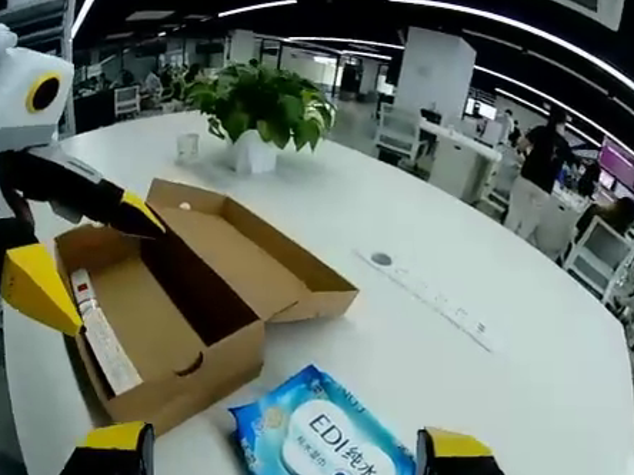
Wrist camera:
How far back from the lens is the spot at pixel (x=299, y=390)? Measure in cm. 25.2
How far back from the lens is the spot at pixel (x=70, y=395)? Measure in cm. 20.7
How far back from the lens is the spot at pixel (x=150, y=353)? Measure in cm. 28.1
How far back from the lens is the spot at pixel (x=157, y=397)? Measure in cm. 18.5
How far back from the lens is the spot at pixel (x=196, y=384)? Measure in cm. 21.4
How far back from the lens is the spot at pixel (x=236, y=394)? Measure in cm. 26.7
